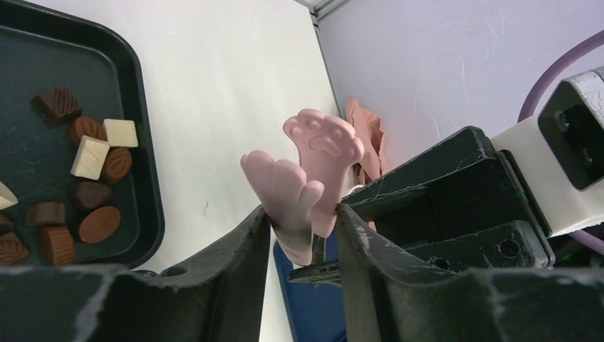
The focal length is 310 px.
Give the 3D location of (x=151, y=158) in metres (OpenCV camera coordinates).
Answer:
(-0.156, -0.013, 0.307)

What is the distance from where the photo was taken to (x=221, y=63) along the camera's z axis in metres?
0.444

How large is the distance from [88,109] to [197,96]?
0.424 ft

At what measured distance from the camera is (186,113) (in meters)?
0.379

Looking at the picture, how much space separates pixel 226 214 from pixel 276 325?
0.523ft

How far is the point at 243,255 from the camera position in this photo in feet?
0.283

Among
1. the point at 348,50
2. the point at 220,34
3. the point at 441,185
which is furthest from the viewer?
the point at 348,50

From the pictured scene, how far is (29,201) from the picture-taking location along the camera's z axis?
24.5 cm

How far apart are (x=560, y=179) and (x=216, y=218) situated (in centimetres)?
32.8

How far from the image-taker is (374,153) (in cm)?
61.5

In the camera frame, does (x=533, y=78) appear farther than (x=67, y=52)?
Yes

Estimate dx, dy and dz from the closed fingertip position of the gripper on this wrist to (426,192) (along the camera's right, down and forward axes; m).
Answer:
(0.073, -0.006, 0.034)

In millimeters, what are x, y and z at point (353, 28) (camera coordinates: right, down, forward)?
(110, -340, 723)

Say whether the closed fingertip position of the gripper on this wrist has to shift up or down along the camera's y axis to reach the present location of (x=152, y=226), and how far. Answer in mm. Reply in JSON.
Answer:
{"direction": "down", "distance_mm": 34}

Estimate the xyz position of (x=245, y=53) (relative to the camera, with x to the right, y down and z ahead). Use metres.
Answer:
(-0.098, -0.189, 0.489)

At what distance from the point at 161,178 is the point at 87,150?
0.264 ft

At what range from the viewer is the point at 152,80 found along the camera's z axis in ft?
1.167

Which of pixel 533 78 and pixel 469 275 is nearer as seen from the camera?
pixel 469 275

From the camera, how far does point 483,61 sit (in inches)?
22.42

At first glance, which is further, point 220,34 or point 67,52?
point 220,34

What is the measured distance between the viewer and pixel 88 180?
0.278 m

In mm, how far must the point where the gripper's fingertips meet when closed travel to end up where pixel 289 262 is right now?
313

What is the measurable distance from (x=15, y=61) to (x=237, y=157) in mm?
236

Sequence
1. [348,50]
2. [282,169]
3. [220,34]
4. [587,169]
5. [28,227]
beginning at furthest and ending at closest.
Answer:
[348,50]
[220,34]
[28,227]
[587,169]
[282,169]

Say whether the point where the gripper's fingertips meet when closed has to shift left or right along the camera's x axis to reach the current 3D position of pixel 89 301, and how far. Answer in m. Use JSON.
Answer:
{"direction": "left", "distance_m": 0.020}

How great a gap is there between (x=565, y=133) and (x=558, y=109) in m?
0.011

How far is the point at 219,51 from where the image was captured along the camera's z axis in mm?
448
